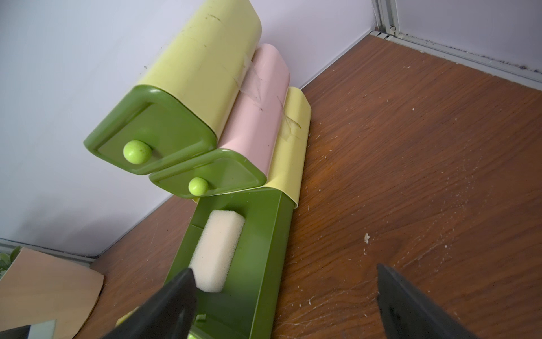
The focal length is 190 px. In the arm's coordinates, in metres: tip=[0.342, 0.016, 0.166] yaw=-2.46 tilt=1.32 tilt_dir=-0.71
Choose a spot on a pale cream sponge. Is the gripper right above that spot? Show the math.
Pale cream sponge: pixel (217, 244)
Spot straight below the gripper: (364, 326)
Offset right in the picture ~ -0.196 m
Offset up in the picture ~ 0.111 m
Picture right, in the arm's axes = (cos(yaw), sin(yaw)) = (cos(-2.46), sin(-2.46)) = (-0.777, -0.630)
Picture up, in the arm's axes = (-sin(yaw), cos(yaw)) = (0.630, -0.777)
Move = offset right * picture right + offset up * picture up = -0.196 * (-0.777, -0.630) + 0.111 * (0.630, -0.777) = (0.222, 0.037) m
Goal = tip + move = (0.342, 0.016) + (0.222, 0.037) = (0.564, 0.053) m
Length of the move = sqrt(0.222**2 + 0.037**2) = 0.225 m
Lined up (within 0.02 m)? 0.225 >= 0.02, so no
